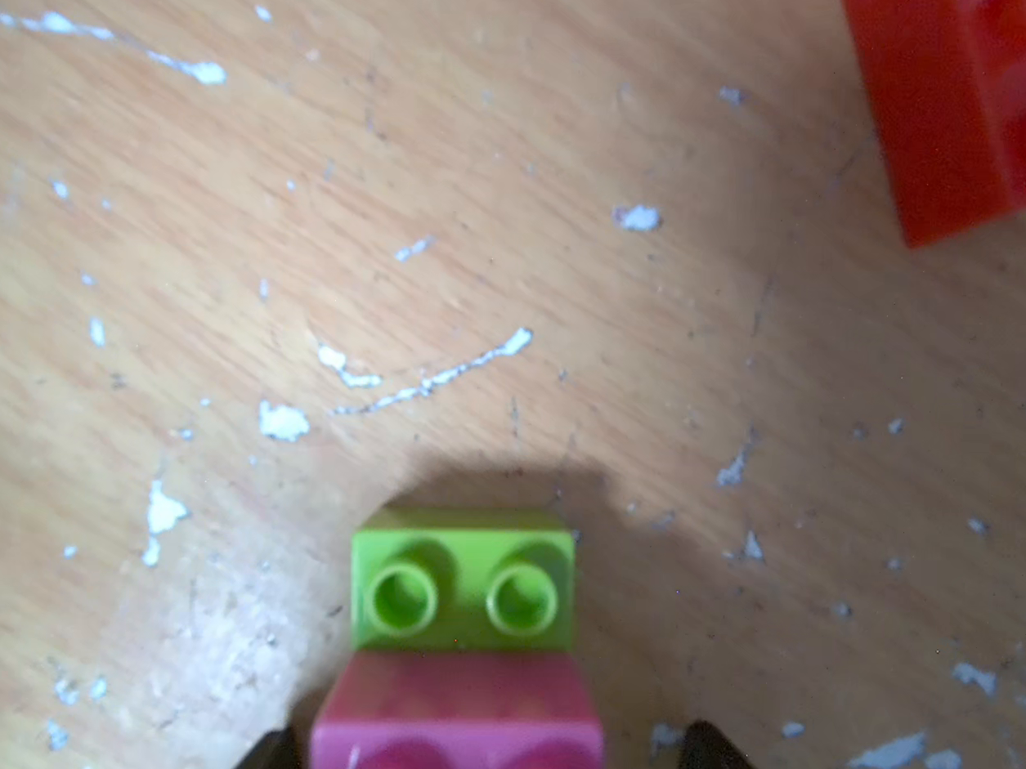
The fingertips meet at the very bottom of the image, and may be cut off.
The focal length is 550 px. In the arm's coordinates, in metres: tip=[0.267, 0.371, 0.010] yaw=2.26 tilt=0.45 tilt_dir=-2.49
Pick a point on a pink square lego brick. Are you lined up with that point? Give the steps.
Pink square lego brick: at (458, 743)
Where the gripper would land: (475, 758)
Offset right in the picture ≈ -0.003 m
Offset up in the picture ≈ 0.017 m
Picture right, in the arm's axes = (cos(yaw), sin(yaw)) = (cos(2.26), sin(2.26)) = (-0.636, 0.772)
Picture up, in the arm's axes = (-sin(yaw), cos(yaw)) = (-0.772, -0.636)
Move = offset right * picture right + offset up * picture up = -0.003 * (-0.636, 0.772) + 0.017 * (-0.772, -0.636) = (-0.011, -0.013) m
New position = tip + move = (0.267, 0.371) + (-0.011, -0.013) = (0.256, 0.358) m
Length of the move = sqrt((-0.011)^2 + (-0.013)^2) = 0.017 m
Lined up (within 0.02 m)? 0.017 < 0.02, so yes
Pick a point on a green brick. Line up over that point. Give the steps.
Green brick: at (463, 579)
Where the gripper would land: (475, 758)
Offset right in the picture ≈ -0.002 m
Offset up in the picture ≈ 0.032 m
Picture right, in the arm's axes = (cos(yaw), sin(yaw)) = (cos(2.26), sin(2.26)) = (-0.636, 0.772)
Picture up, in the arm's axes = (-sin(yaw), cos(yaw)) = (-0.772, -0.636)
Move = offset right * picture right + offset up * picture up = -0.002 * (-0.636, 0.772) + 0.032 * (-0.772, -0.636) = (-0.023, -0.022) m
New position = tip + move = (0.267, 0.371) + (-0.023, -0.022) = (0.244, 0.349) m
Length of the move = sqrt((-0.023)^2 + (-0.022)^2) = 0.032 m
Lined up before the move (within 0.02 m)? 0.032 >= 0.02, so no
